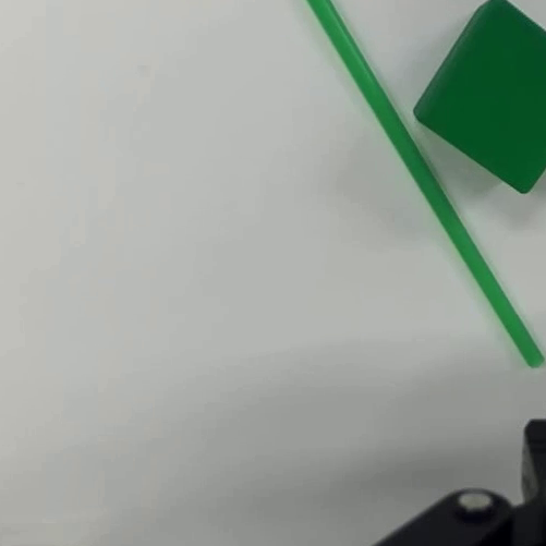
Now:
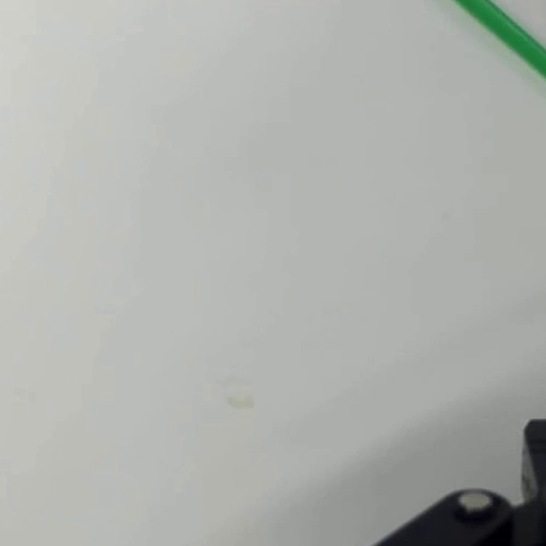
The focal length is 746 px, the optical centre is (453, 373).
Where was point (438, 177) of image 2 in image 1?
[149, 23]
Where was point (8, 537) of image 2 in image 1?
out of view
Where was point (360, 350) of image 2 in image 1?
[12, 173]
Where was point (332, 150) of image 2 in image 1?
out of view
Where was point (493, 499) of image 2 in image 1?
on the gripper
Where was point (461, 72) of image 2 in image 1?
out of view
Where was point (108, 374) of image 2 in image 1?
out of view
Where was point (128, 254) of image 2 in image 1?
out of view
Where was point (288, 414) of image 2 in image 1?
out of view
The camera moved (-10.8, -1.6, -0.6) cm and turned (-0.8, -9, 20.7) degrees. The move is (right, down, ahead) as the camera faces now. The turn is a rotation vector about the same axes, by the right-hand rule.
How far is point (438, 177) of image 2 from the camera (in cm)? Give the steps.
Match in image 1: (149, 23)
Lens distortion: small
With the camera's turn undone = (149, 23) rotated by (0.8, 9, -20.7) degrees = (177, 135)
Parallax in x = 177 − 438 = -261 px
Pixels from centre = 177 − 453 = -276 px
Depth = (focal length × move right − pixels from centre × move ahead) ÷ parallax = (746 × (-10.8) − (-276) × (-0.6)) ÷ (-261) = (-8056.8 − 165.6) ÷ (-261) = -8222.4 ÷ (-261) = 31.5 cm
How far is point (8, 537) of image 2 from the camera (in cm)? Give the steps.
Match in image 1: out of view, so can't triangulate
Depth ≈ 35.8 cm
